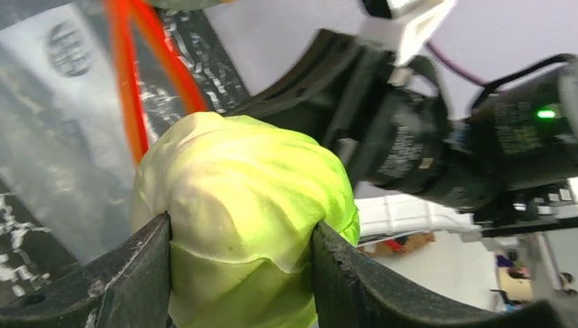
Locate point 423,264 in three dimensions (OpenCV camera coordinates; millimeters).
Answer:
(974, 734, 2995)

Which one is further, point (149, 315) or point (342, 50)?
point (342, 50)

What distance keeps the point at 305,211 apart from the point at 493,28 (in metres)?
0.648

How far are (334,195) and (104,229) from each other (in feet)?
1.154

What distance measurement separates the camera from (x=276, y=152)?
14.2 cm

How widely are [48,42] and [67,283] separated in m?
0.420

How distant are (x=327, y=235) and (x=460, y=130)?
167 millimetres

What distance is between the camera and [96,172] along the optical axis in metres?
0.422

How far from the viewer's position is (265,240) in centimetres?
12.6

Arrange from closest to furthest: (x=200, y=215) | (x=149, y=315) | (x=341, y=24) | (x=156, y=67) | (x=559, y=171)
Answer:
(x=149, y=315) < (x=200, y=215) < (x=559, y=171) < (x=156, y=67) < (x=341, y=24)

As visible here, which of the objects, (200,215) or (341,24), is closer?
(200,215)

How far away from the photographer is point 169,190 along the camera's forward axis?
12.9 cm

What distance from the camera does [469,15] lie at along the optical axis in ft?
2.140

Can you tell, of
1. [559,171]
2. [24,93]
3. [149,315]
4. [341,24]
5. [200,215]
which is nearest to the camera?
[149,315]

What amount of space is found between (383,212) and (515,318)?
51.4cm

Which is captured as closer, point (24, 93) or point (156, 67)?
point (24, 93)

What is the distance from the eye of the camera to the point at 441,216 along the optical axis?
1.743ft

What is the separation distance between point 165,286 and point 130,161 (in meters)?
0.391

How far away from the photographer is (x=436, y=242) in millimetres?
3060

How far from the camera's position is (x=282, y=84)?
0.238 m

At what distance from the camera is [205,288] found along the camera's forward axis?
0.126 m

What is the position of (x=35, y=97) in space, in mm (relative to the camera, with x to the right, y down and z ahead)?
(-257, -67, 377)

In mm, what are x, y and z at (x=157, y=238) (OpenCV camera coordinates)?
(-38, 21, 110)
